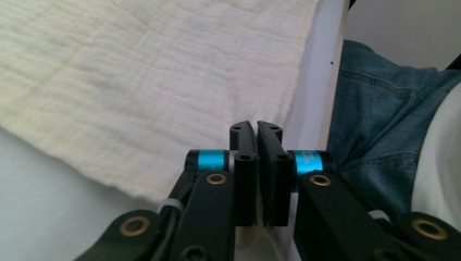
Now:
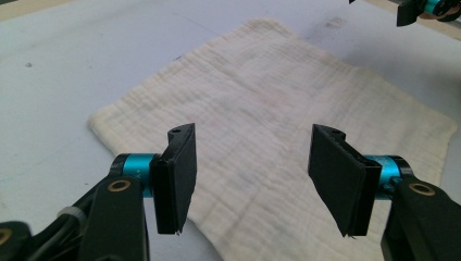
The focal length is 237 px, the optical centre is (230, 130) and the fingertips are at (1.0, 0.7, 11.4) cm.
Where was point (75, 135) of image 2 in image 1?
out of view
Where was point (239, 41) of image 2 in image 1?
out of view
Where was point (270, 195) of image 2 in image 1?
[90, 52]
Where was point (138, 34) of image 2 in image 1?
out of view
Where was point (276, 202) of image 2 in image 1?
[96, 57]
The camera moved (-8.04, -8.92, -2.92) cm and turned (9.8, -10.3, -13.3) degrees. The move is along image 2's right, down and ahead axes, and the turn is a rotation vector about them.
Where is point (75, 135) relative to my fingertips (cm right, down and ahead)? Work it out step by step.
Match in image 1: out of view, so can't triangulate
Estimated depth ≈ 20.2 cm
Right of the camera ≈ -13.4 cm
Down from the camera ≈ 0.4 cm
From the fingertips = (right, down, depth) − fingertips = (-13.4, 0.4, 20.2) − (1.0, 0.7, 11.4) = (-14.4, -0.3, 8.8) cm
Between the fingers? no
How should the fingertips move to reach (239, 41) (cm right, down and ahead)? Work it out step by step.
Match in image 1: out of view, so can't triangulate
Estimated depth ≈ 32.2 cm
Right of the camera = (x − centre x) × depth / focal length = (239 − 230) × 32.2 / 237 = 1.2 cm
Down from the camera = (y − centre y) × depth / focal length = (41 − 130) × 32.2 / 237 = -12.1 cm
From the fingertips = (right, down, depth) − fingertips = (1.2, -12.1, 32.2) − (1.0, 0.7, 11.4) = (0.2, -12.8, 20.8) cm
Between the fingers? no
